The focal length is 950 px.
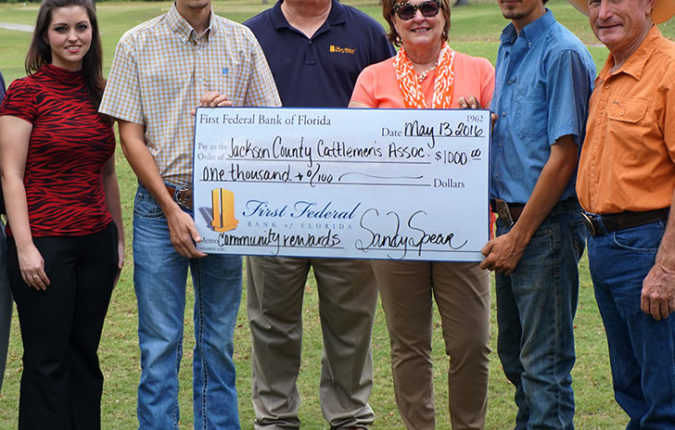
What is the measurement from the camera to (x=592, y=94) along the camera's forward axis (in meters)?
3.88

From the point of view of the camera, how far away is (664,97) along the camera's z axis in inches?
138

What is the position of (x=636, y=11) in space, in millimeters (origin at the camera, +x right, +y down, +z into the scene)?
(1130, -771, 3652)

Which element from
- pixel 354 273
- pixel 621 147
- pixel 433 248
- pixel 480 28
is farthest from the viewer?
pixel 480 28

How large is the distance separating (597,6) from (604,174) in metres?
0.66

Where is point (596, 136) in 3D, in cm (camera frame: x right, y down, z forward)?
(99, -30, 368)

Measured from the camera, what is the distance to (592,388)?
223 inches

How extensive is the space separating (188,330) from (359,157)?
303 centimetres

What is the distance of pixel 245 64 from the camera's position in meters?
4.51

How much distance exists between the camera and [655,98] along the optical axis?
3512 millimetres

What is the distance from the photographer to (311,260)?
5.10 m

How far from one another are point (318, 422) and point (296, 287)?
2.76 feet

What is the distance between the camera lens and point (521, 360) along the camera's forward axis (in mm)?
4189

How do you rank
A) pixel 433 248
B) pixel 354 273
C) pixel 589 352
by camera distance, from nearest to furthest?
pixel 433 248
pixel 354 273
pixel 589 352

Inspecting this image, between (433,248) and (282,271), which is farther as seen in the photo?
(282,271)

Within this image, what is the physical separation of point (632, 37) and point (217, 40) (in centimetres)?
185

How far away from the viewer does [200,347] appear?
14.9 ft

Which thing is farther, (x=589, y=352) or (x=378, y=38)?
(x=589, y=352)

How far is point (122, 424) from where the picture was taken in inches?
208

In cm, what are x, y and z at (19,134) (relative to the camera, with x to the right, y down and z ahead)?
(-136, -34, 400)

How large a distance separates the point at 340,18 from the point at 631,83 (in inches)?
77.0

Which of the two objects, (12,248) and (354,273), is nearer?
(12,248)

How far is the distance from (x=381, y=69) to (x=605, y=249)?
1386mm
